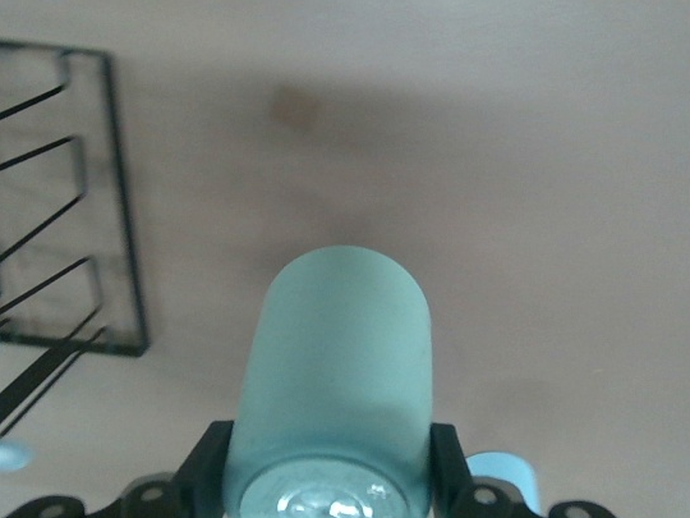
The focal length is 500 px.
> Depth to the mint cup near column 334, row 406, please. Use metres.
approx. 0.128 metres
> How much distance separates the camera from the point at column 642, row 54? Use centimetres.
approx. 28.4 centimetres
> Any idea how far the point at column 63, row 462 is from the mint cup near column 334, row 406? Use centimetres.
approx. 46.8 centimetres
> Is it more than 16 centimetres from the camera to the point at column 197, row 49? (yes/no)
yes
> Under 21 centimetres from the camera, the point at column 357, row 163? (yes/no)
no
